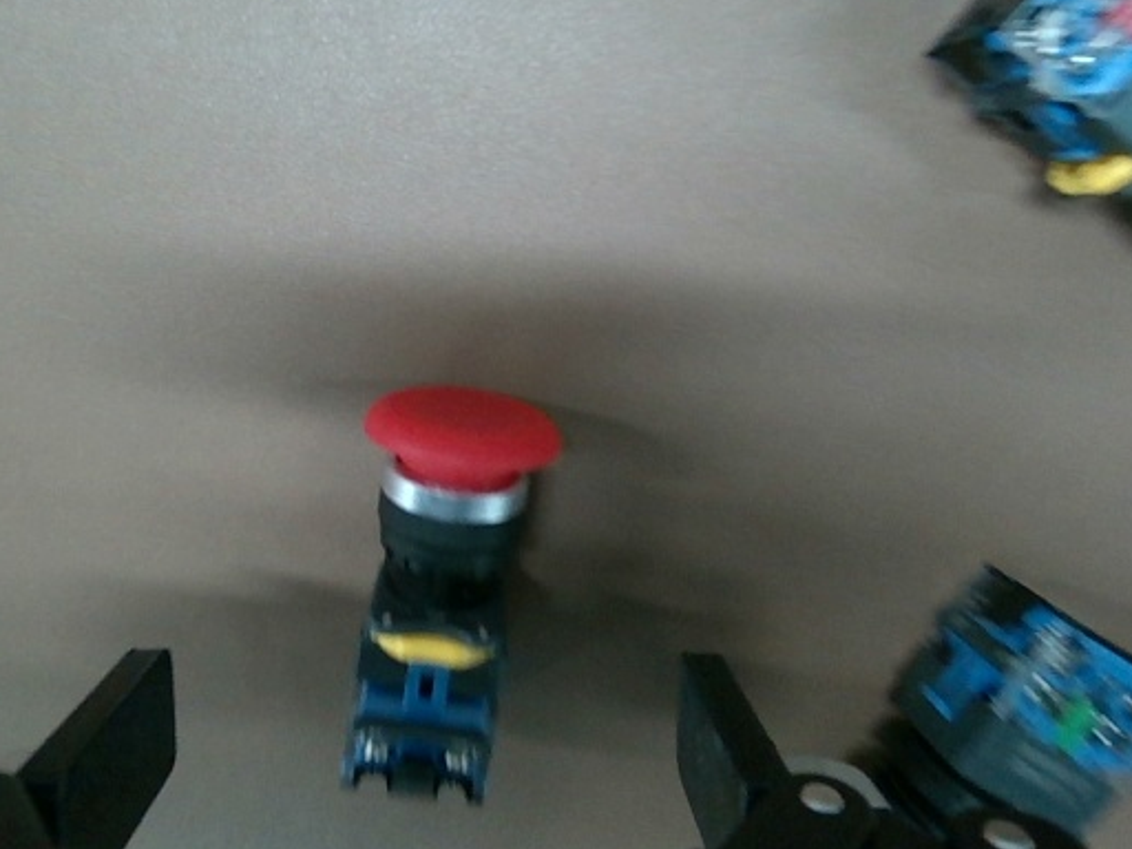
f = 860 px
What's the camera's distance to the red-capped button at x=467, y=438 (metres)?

0.167 m

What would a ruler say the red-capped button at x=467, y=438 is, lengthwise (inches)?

1.5 in

